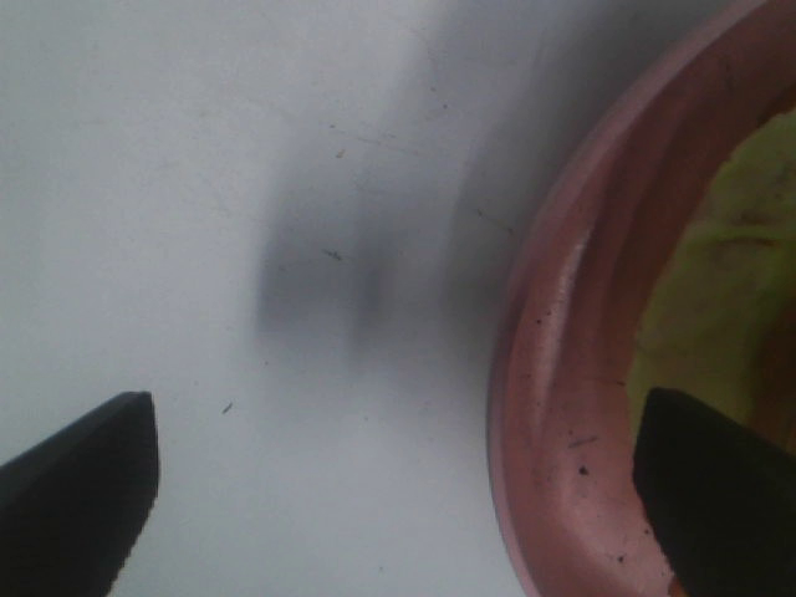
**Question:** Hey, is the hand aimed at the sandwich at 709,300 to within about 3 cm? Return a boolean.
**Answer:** false

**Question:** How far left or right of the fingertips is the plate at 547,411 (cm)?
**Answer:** right 4.0 cm

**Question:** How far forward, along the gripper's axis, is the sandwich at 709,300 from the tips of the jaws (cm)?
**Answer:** 2.5 cm

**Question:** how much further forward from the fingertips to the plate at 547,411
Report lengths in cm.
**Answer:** 3.7 cm

